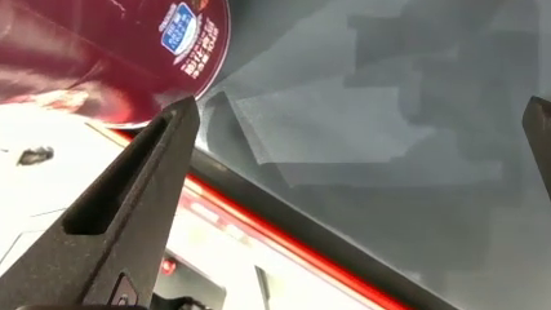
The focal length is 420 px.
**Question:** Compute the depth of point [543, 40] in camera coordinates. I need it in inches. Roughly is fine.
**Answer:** Approx. 6 in

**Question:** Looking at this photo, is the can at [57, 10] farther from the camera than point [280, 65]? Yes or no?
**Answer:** No

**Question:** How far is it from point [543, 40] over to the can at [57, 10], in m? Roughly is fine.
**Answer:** Approx. 0.15 m

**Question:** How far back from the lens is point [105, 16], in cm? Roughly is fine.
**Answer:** Approx. 9 cm

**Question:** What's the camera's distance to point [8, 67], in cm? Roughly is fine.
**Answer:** Approx. 8 cm

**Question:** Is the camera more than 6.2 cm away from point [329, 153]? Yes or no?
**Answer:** Yes

